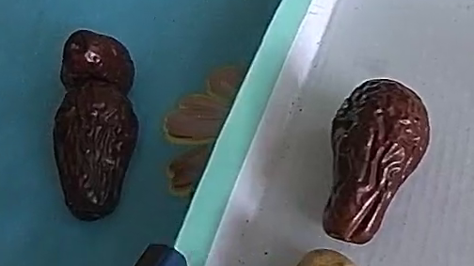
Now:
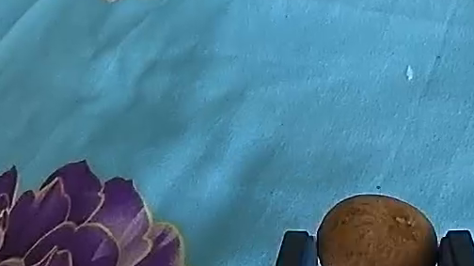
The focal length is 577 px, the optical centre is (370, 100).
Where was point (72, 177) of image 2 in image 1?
out of view
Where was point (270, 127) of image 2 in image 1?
out of view
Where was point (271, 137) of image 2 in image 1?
out of view
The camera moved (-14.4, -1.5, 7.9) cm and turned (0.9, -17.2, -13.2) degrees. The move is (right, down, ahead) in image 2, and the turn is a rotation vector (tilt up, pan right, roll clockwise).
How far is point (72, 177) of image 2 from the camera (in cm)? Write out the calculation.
Same point in image 1: out of view, so can't triangulate
Estimated depth ≈ 21.5 cm
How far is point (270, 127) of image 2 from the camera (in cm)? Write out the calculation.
Same point in image 1: out of view, so can't triangulate
Estimated depth ≈ 21.7 cm
